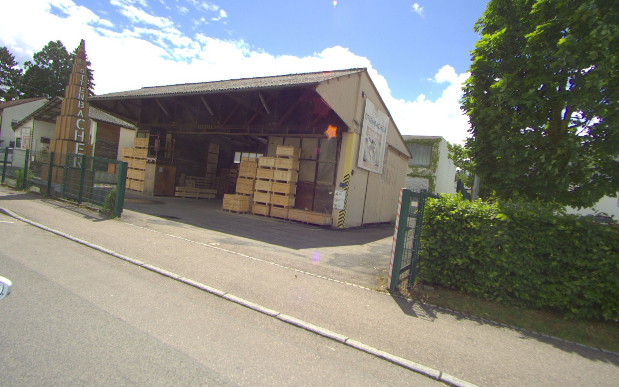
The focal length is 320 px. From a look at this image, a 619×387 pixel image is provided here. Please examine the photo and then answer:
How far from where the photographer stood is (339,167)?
15058 millimetres

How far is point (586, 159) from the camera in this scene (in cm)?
655

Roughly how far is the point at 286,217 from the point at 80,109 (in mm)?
9903

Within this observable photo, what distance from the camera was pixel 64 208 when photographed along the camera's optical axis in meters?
10.5

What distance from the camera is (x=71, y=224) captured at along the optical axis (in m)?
8.45

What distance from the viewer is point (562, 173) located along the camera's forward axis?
614 cm

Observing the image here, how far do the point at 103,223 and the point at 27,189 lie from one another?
8.39 metres

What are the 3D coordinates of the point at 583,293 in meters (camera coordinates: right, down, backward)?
(4.10, 1.32, -4.79)

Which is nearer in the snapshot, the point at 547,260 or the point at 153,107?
the point at 547,260

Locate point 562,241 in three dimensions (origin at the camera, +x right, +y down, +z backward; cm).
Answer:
(384, 57, -485)

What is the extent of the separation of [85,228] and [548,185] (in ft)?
35.0

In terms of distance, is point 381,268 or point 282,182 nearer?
point 381,268

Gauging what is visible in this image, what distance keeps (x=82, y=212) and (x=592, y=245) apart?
12769 mm

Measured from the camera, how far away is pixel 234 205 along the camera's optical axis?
1615 cm

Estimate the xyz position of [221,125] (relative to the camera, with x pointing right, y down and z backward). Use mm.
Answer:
(-5436, -4516, -19387)

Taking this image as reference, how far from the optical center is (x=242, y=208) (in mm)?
16076

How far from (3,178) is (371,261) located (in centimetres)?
1779

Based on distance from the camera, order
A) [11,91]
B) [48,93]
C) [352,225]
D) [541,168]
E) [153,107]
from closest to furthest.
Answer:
1. [541,168]
2. [352,225]
3. [153,107]
4. [48,93]
5. [11,91]

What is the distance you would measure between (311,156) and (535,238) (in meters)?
11.7

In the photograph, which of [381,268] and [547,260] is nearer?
[547,260]

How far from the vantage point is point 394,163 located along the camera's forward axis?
20240 millimetres

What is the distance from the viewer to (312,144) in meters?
15.8

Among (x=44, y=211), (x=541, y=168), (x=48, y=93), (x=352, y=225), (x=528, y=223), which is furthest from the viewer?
(x=48, y=93)
